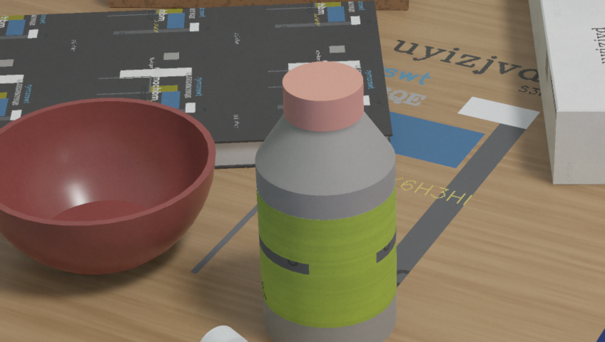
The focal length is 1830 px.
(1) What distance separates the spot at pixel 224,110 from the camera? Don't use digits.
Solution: Eighty-five centimetres
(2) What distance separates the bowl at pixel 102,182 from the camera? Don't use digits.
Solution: Eighty-one centimetres
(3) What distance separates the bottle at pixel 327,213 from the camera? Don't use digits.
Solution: Sixty-eight centimetres
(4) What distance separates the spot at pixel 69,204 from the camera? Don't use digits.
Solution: Eighty centimetres
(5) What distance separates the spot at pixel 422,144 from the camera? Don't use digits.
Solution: Eighty-five centimetres
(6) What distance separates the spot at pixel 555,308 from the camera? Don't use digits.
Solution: Seventy-four centimetres
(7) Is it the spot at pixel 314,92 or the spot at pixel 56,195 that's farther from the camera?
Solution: The spot at pixel 56,195
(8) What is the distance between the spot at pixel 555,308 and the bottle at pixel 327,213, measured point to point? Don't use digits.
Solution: Twelve centimetres
